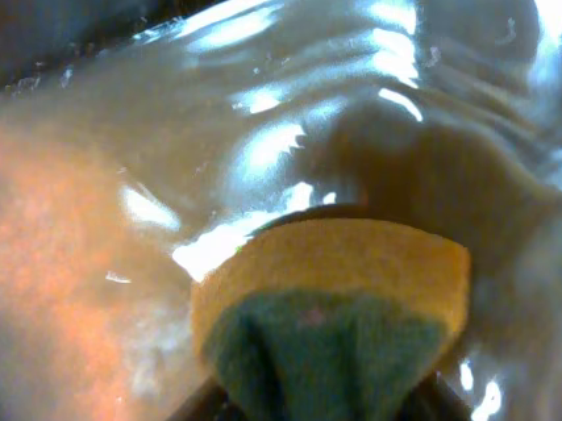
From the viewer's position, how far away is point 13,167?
0.111 m

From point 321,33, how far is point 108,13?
1.89 inches

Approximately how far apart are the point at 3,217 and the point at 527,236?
12.6cm

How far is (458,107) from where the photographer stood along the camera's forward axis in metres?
0.087

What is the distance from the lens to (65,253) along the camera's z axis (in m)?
0.113

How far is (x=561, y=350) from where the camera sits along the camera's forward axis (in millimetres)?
91

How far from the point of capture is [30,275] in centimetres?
11.6

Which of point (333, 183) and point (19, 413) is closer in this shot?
point (333, 183)

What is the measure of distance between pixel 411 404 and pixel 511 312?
38 millimetres

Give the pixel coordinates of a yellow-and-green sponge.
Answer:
[333,317]

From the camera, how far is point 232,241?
3.98 inches

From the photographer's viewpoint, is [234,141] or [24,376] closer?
[234,141]

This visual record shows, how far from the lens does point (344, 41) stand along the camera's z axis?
9.2cm

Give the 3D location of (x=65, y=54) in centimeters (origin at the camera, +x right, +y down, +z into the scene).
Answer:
(-5.0, -3.6, 10.4)

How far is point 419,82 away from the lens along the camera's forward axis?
0.289 feet

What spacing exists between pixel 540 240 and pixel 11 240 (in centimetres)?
12.8

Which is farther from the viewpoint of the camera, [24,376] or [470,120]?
[24,376]

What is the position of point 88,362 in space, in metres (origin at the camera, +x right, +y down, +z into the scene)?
(-0.050, 0.040, 0.118)
